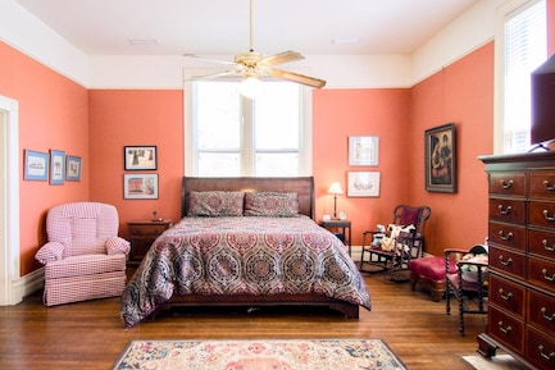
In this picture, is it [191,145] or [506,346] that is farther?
[191,145]

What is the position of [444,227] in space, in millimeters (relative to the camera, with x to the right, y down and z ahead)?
(2235, 576, 4714)

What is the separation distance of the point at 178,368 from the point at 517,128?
383 centimetres

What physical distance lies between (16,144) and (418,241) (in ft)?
17.2

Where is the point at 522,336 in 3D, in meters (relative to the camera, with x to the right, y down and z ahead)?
(1.53, 0.96, 2.24)

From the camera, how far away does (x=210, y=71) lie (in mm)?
5415

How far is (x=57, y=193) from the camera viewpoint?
14.0 feet

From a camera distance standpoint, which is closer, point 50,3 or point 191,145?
point 50,3

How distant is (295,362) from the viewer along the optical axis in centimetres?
245

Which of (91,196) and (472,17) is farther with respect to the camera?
(91,196)

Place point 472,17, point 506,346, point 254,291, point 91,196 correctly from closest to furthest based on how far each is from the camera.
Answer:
1. point 506,346
2. point 254,291
3. point 472,17
4. point 91,196

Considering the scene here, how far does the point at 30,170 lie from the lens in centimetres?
367

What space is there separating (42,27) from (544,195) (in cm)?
535

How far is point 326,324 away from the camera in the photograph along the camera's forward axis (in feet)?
10.4

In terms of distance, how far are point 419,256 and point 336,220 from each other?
4.10ft

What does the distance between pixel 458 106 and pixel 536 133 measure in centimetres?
216

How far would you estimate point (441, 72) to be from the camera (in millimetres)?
4805

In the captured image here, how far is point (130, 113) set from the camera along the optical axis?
17.2ft

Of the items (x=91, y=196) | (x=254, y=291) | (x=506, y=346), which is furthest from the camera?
(x=91, y=196)

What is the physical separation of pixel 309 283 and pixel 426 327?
3.62 ft

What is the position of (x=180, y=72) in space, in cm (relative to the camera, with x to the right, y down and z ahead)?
(-163, -186, 530)

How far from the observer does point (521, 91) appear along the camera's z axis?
348 centimetres

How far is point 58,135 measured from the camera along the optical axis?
14.1 feet
